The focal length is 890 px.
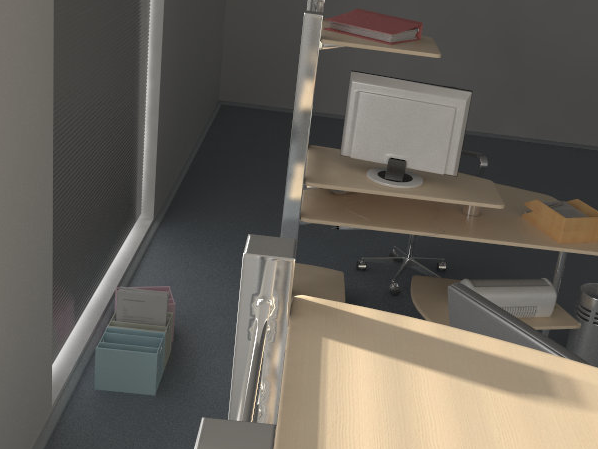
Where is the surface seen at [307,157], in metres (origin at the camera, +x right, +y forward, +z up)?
(0.04, 3.96, 0.30)

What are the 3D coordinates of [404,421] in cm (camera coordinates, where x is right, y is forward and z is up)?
(12, 104, -23)

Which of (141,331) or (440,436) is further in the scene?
(141,331)

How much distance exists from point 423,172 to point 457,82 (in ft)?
14.2

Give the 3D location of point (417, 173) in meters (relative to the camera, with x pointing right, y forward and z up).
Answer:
(0.53, 3.91, 0.23)

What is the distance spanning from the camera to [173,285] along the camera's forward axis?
15.2ft

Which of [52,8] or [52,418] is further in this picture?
[52,418]

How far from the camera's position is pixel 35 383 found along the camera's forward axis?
3188mm

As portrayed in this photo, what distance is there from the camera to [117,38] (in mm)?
4156

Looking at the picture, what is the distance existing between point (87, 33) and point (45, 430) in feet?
5.09

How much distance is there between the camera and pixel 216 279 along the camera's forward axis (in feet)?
15.6

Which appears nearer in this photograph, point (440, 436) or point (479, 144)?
point (440, 436)

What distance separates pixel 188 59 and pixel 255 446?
538cm

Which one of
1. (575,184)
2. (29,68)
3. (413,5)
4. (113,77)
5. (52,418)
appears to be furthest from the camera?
(413,5)

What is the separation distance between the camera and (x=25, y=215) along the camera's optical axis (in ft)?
9.36

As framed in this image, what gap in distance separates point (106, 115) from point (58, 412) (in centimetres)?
138

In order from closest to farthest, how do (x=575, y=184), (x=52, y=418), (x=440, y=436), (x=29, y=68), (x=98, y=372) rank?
(x=440, y=436) < (x=29, y=68) < (x=52, y=418) < (x=98, y=372) < (x=575, y=184)

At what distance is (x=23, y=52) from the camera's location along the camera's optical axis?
2.66m

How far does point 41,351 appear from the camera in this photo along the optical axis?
3218 mm

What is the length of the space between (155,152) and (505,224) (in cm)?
220

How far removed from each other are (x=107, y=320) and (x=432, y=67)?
187 inches

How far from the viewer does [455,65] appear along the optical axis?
7989 mm

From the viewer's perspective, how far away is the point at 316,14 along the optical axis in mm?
3390
